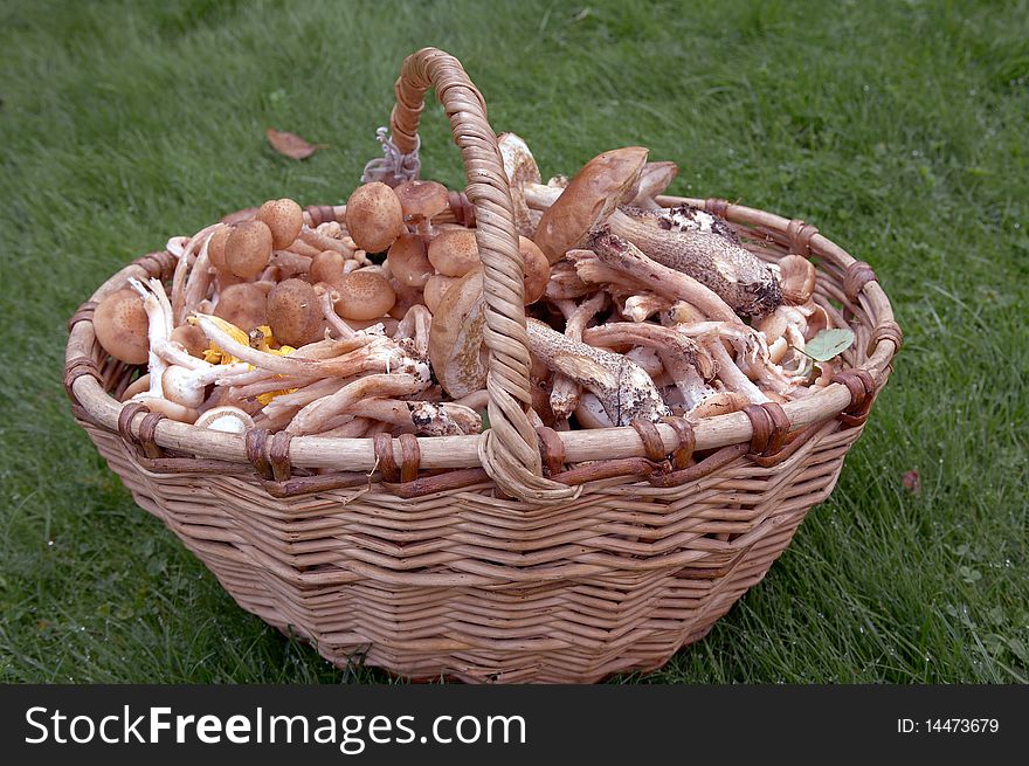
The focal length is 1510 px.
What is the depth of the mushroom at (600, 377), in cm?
77.7
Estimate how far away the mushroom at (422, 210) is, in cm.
84.6
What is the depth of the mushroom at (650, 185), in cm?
89.4
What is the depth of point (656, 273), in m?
0.825
